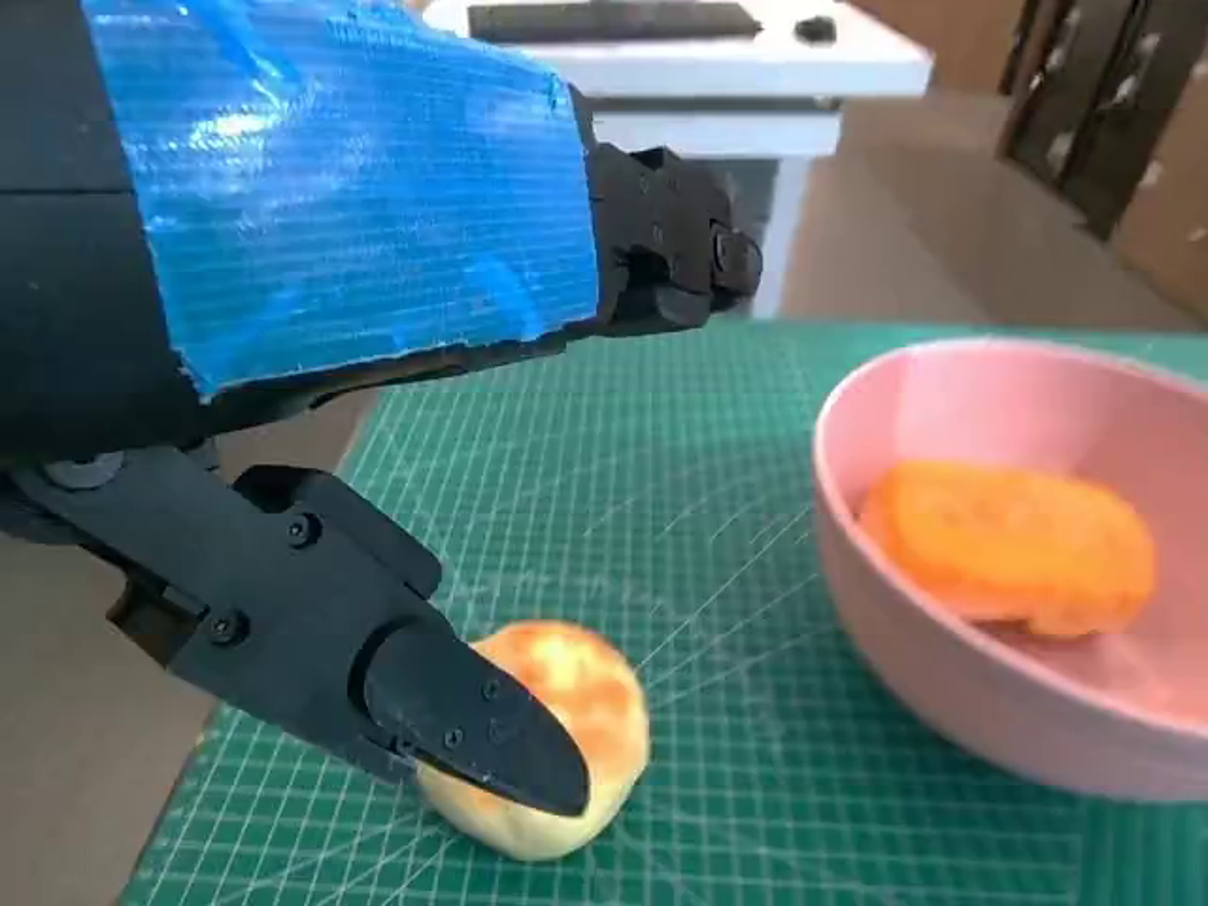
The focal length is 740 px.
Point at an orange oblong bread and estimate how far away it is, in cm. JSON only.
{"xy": [1010, 546], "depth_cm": 27.7}
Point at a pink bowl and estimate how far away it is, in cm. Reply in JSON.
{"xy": [982, 710], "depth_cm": 20.3}
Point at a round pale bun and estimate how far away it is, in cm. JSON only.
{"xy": [603, 716], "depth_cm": 23.7}
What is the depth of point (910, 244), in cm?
218.3
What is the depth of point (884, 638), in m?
0.226
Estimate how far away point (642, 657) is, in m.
0.301
